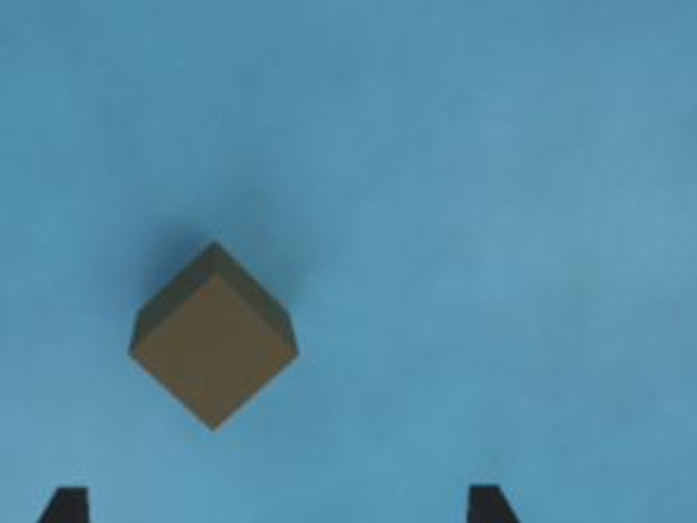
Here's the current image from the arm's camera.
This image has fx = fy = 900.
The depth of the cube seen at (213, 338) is 31 cm.
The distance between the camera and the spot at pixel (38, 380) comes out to 35 cm.
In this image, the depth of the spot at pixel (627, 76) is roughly 35 cm.
